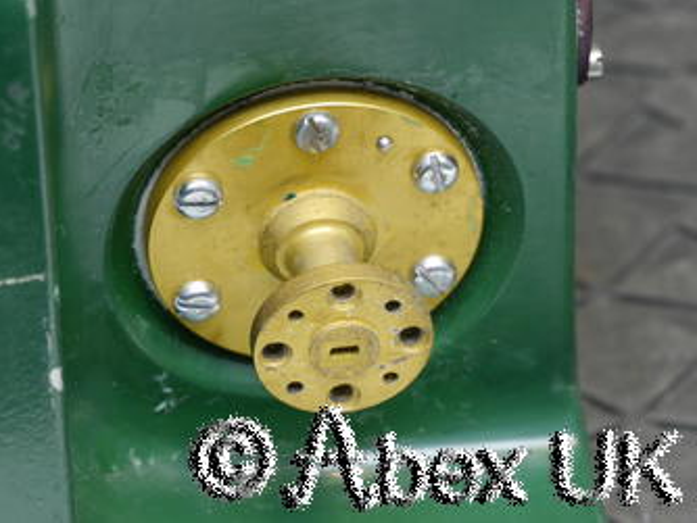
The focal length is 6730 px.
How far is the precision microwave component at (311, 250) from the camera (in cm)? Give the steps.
Opposite edges: (137, 237), (481, 237)
True size ≈ 3.7 cm
Size in the image = 481 - 137 = 344 px
Distance from the camera = focal length · true size / size in the image = 6730 · 3.7 / 344 = 72.4 cm
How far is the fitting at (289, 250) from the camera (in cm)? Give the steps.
Opposite edges: (137, 237), (481, 237)
True size ≈ 3.7 cm
Size in the image = 481 - 137 = 344 px
Distance from the camera = focal length · true size / size in the image = 6730 · 3.7 / 344 = 72.4 cm
